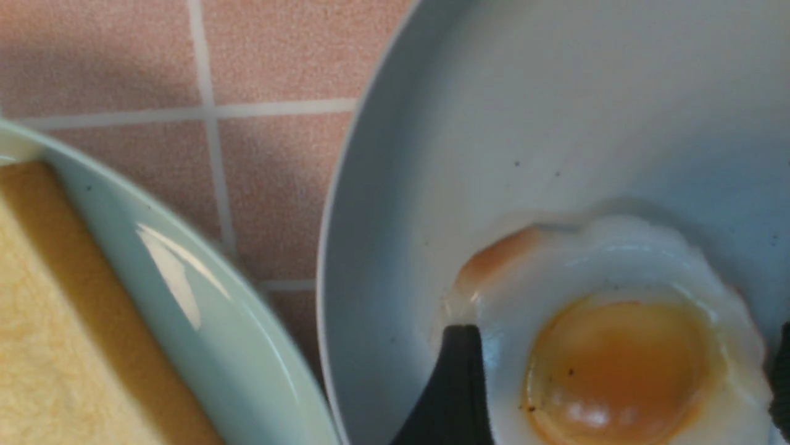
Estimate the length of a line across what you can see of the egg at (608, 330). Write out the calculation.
Real size ≈ 6.9 cm
Opposite edges: (434, 330), (756, 330)
Size in the image = 756 - 434 = 322 px
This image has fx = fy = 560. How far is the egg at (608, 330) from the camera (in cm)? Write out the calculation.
Distance from the camera = focal length * real size / size in the image = 560 * 6.9 / 322 = 12.0 cm
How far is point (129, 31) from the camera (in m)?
0.12
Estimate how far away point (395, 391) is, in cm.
13.1
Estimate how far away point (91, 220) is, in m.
0.13
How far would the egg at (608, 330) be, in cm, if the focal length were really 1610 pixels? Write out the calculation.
Distance from the camera = focal length * real size / size in the image = 1610 * 6.9 / 322 = 34.5 cm
